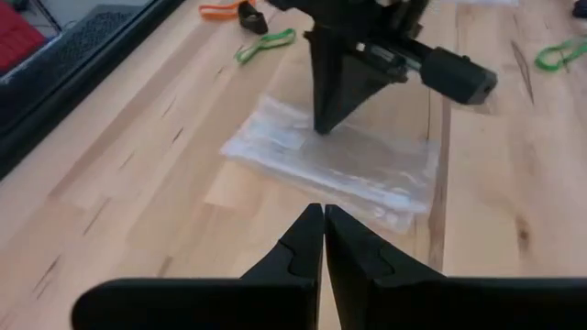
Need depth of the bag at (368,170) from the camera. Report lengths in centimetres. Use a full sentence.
From the viewpoint of this photo, the bag at (368,170) is 23.9 centimetres away.
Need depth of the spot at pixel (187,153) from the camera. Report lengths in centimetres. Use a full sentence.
From the viewpoint of this photo, the spot at pixel (187,153) is 26.0 centimetres away.
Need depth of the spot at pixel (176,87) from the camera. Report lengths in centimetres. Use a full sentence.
From the viewpoint of this photo, the spot at pixel (176,87) is 31.3 centimetres away.
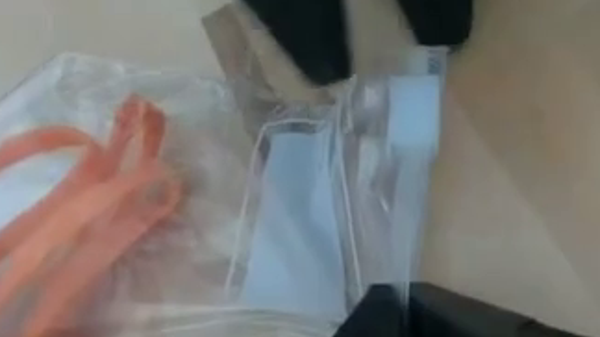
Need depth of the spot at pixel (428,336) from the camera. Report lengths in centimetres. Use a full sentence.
From the viewpoint of this photo, the spot at pixel (428,336) is 8.0 centimetres away.
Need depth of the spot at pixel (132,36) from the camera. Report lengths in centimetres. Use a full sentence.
From the viewpoint of this photo, the spot at pixel (132,36) is 17.1 centimetres away.
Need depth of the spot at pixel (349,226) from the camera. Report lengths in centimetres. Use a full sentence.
From the viewpoint of this photo, the spot at pixel (349,226) is 12.2 centimetres away.
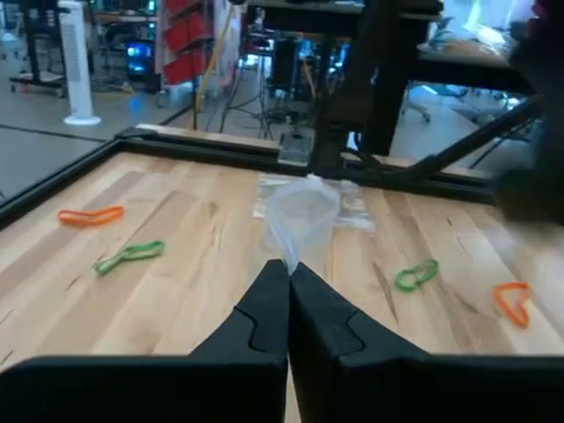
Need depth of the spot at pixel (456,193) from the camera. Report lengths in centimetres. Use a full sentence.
From the viewpoint of this photo, the spot at pixel (456,193) is 64.6 centimetres away.
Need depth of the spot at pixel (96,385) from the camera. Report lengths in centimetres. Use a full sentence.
From the viewpoint of this photo, the spot at pixel (96,385) is 3.3 centimetres away.
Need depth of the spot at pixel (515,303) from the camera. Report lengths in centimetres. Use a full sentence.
From the viewpoint of this photo, the spot at pixel (515,303) is 41.4 centimetres away.
